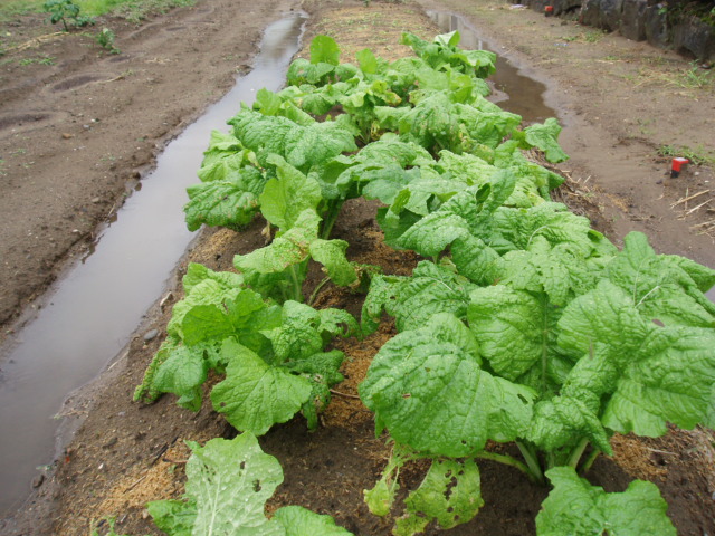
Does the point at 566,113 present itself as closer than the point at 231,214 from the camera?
No

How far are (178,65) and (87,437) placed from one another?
337 inches

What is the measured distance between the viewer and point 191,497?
1686 mm

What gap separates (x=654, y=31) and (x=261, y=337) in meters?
10.6

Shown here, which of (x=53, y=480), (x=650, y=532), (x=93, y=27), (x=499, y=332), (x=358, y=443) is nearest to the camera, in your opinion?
(x=650, y=532)

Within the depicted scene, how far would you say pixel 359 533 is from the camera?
6.28 feet

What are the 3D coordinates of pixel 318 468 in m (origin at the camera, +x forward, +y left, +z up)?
(2.17, 0.15, -0.80)

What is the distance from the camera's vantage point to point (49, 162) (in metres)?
5.99

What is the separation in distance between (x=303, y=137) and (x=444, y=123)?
101 cm

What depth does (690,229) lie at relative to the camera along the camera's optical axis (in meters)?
4.73

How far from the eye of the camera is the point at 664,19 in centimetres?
967

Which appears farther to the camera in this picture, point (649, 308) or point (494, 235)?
point (494, 235)

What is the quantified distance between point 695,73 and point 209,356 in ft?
29.6

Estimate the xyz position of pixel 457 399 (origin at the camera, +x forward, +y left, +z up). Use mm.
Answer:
(1594, -291, -382)

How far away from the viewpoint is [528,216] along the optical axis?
7.86 feet

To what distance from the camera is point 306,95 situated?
15.9 ft

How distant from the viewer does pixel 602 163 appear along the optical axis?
5957 millimetres

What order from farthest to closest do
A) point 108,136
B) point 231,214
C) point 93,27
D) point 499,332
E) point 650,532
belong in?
point 93,27, point 108,136, point 231,214, point 499,332, point 650,532

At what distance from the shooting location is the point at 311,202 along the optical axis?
2.82 meters

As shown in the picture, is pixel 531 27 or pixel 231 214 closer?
pixel 231 214

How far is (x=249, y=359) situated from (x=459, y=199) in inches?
42.0

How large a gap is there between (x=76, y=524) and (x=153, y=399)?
0.67 metres

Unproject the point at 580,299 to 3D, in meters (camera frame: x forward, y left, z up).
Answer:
(1.72, -0.70, -0.10)
